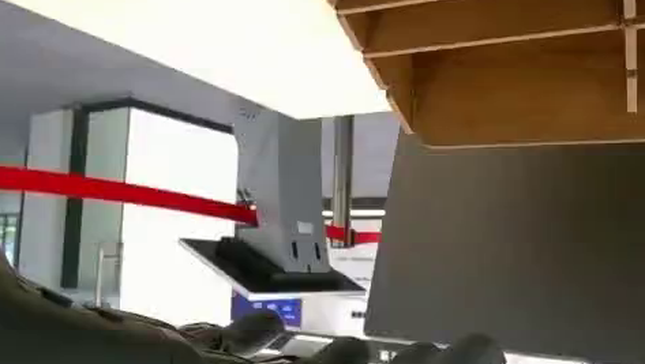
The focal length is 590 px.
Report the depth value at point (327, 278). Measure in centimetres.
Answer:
Maybe 154.5 centimetres.
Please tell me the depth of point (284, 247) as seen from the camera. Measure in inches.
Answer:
Estimated at 59.2 inches.
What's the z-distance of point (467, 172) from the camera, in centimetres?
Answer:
I'd estimate 36.8 centimetres.
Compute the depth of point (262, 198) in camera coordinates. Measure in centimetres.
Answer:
I'd estimate 155.9 centimetres.
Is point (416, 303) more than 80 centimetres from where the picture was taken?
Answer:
No
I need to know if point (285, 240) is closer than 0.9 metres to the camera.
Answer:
No
